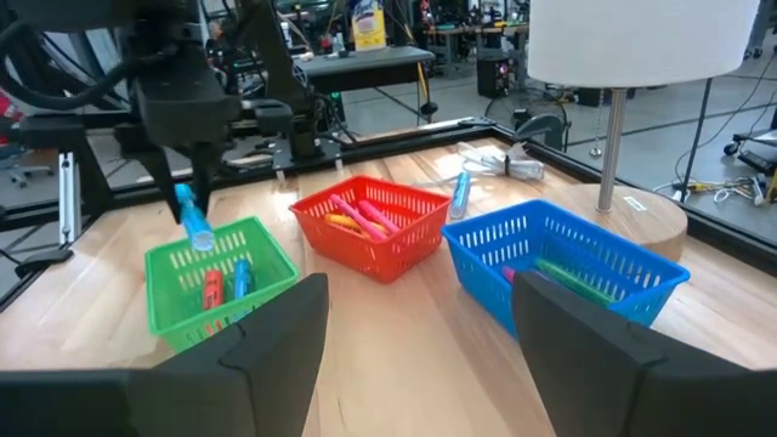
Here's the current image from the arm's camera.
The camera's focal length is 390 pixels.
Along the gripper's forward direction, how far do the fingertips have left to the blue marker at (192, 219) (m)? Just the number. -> 0.201
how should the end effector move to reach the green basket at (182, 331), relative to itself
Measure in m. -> 0.157 left; 0.118 down; 0.140 forward
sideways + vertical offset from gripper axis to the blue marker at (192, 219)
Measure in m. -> 0.166 left; 0.054 down
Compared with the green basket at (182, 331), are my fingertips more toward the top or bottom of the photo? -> top
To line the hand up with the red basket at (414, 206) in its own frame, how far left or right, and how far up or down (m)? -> 0.023 right; 0.088 down
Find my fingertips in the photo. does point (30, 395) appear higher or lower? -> lower
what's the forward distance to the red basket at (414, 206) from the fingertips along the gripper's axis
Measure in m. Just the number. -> 0.334
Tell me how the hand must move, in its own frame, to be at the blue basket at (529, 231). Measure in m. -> 0.132 right; 0.089 down; 0.263 forward
